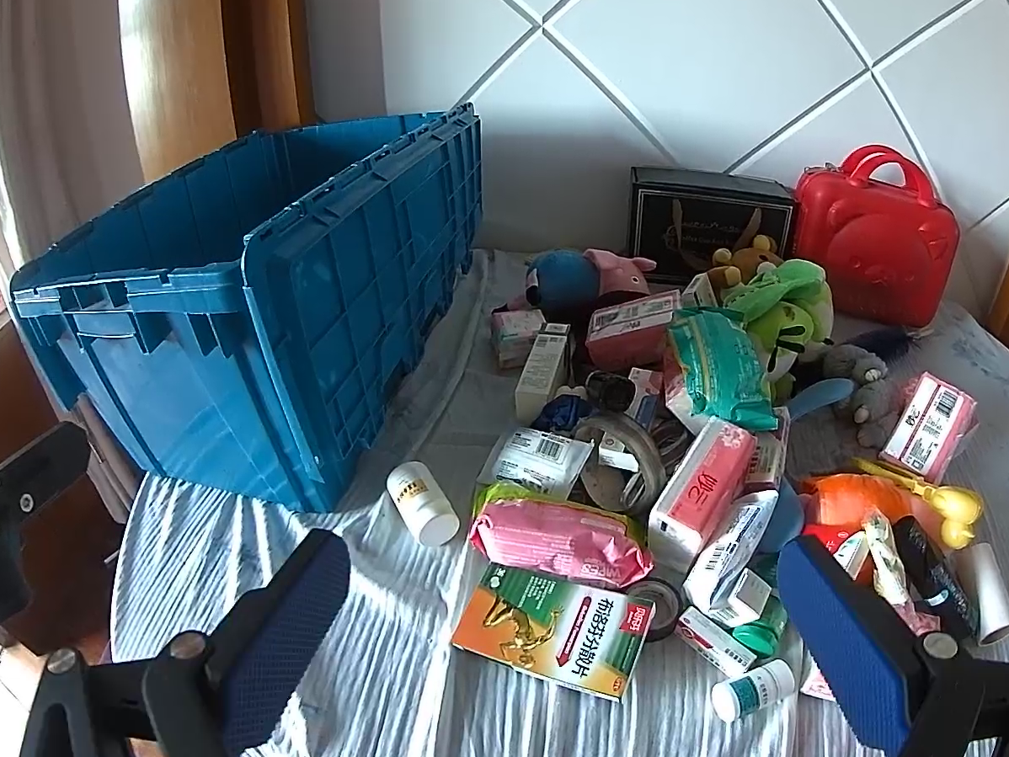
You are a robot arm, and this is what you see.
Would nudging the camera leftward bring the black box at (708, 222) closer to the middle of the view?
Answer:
no
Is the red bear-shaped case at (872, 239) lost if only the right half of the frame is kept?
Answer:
no
